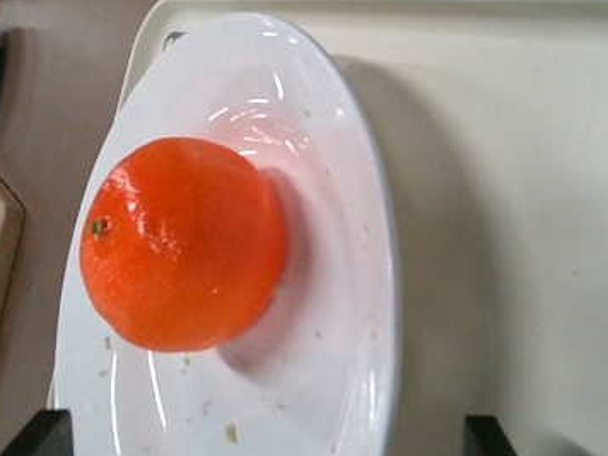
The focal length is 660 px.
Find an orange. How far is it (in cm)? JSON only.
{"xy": [185, 229], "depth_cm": 16.9}
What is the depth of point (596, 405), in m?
0.144
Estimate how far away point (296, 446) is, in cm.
20.2
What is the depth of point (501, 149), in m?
0.176
